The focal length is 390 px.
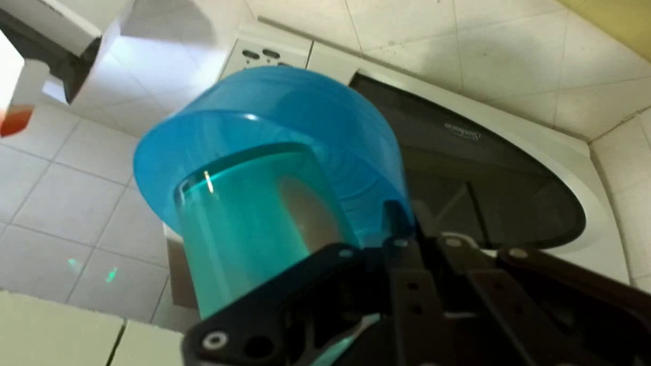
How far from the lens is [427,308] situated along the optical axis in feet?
0.29

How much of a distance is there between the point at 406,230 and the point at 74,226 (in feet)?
1.89

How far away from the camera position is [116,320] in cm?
27.3

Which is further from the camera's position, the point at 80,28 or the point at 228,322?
the point at 80,28

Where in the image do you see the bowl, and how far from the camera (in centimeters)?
(306, 101), 14.7 centimeters

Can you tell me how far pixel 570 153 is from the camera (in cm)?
48.6

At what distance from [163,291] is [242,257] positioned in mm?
506

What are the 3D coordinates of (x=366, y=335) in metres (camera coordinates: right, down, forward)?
(0.009, 0.035, 0.090)

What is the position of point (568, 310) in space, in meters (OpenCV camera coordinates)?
(0.066, 0.035, 0.105)

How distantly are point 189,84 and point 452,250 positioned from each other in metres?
0.52

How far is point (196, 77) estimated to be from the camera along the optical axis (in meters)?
0.54

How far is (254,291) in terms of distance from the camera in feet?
0.34

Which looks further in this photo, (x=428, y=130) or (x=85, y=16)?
(x=428, y=130)

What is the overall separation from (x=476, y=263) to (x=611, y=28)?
0.43 meters

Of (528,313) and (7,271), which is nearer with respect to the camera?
(528,313)

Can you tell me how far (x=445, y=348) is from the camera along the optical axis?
0.242 ft

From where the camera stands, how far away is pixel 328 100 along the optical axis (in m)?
0.15

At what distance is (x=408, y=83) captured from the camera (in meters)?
0.46
